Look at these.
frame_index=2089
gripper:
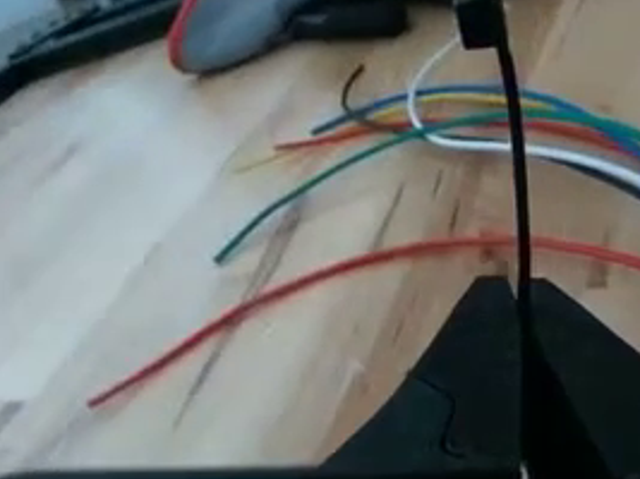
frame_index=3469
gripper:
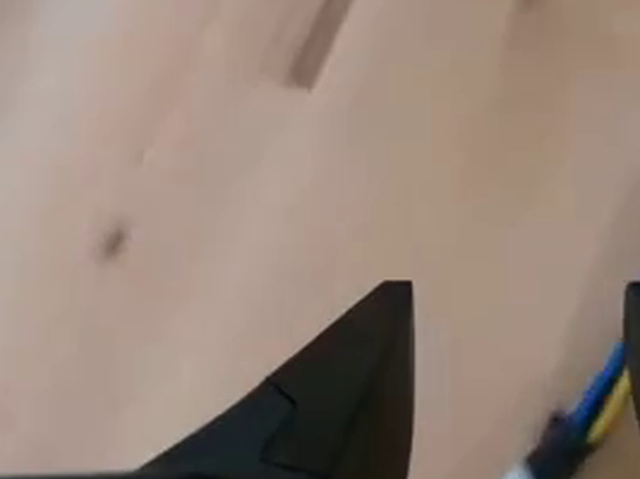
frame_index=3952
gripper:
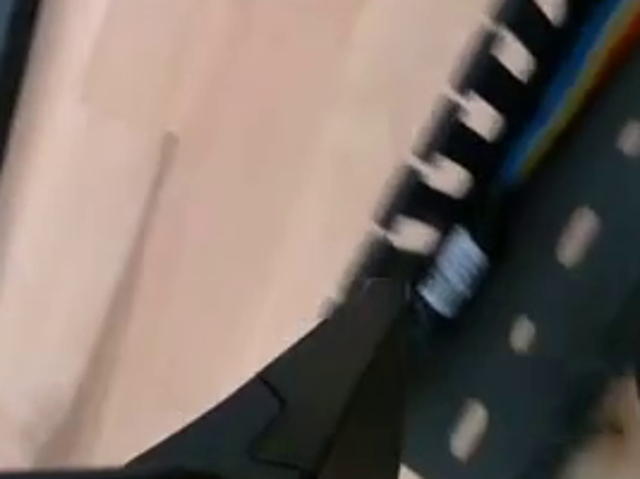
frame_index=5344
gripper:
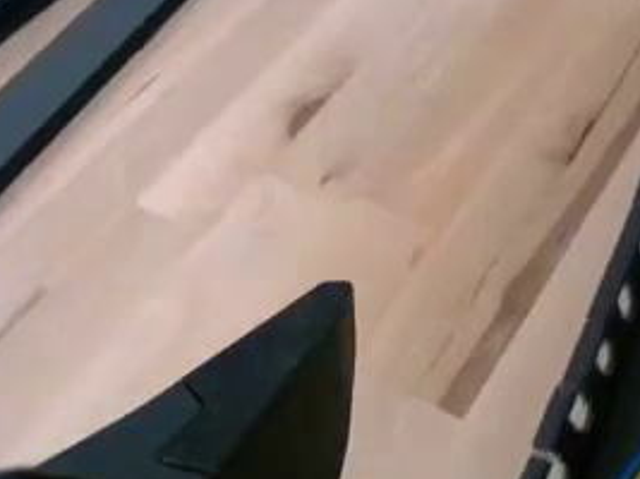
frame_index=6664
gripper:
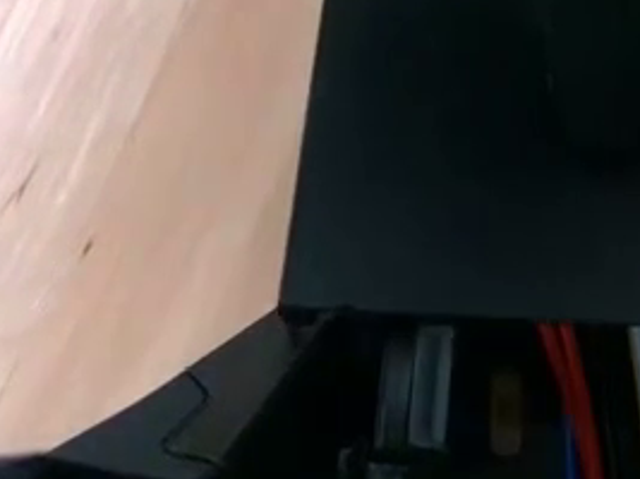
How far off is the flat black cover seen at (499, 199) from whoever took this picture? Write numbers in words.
nine centimetres

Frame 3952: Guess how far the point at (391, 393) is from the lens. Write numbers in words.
nine centimetres

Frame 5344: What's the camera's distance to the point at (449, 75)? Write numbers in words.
thirty-one centimetres

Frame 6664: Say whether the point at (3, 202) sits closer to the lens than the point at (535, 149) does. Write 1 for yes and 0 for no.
0

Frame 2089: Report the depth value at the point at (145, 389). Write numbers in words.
twenty-four centimetres

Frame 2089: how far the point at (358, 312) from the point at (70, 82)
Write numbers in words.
forty-nine centimetres

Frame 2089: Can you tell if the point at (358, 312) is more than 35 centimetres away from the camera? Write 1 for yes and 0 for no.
0

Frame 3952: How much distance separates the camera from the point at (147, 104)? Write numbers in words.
twenty-three centimetres

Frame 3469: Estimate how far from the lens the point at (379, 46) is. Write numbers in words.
twenty-one centimetres

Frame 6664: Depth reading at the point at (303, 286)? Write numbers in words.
nine centimetres

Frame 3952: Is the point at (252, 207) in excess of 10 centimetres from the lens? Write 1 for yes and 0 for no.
1

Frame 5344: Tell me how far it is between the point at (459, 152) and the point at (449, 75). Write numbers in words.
four centimetres

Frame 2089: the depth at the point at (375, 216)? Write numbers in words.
twenty-four centimetres

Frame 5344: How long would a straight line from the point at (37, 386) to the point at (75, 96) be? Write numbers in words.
fifteen centimetres

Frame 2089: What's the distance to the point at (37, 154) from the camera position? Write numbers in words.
fifty centimetres

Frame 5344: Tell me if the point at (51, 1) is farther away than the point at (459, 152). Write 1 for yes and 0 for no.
1

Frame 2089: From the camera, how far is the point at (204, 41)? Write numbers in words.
forty-four centimetres

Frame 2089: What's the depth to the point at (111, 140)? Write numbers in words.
forty-five centimetres

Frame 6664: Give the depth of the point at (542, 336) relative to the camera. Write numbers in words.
nine centimetres

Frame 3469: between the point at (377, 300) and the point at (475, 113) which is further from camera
the point at (475, 113)

